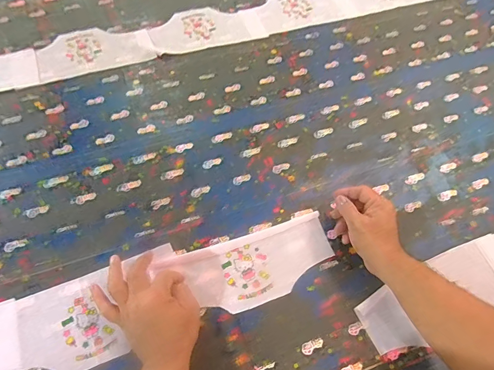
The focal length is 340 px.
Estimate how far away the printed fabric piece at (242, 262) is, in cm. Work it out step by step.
Edges: (150, 274), (320, 221)
Real size ~ 28.1 cm
Size in pixels = sqrt((320 - 150)**2 + (274 - 221)**2) = 178 px
Depth = focal length * real size / size in pixels = 340 * 28.1 / 178 = 53.7 cm
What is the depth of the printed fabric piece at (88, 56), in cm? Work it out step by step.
Edges: (37, 64), (149, 39)
Real size ~ 24.7 cm
Size in pixels = sqrt((149 - 37)**2 + (64 - 39)**2) = 115 px
Depth = focal length * real size / size in pixels = 340 * 24.7 / 115 = 73.0 cm
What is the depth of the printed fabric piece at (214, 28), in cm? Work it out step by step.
Edges: (149, 38), (257, 17)
Real size ~ 25.1 cm
Size in pixels = sqrt((257 - 149)**2 + (38 - 17)**2) = 110 px
Depth = focal length * real size / size in pixels = 340 * 25.1 / 110 = 77.6 cm
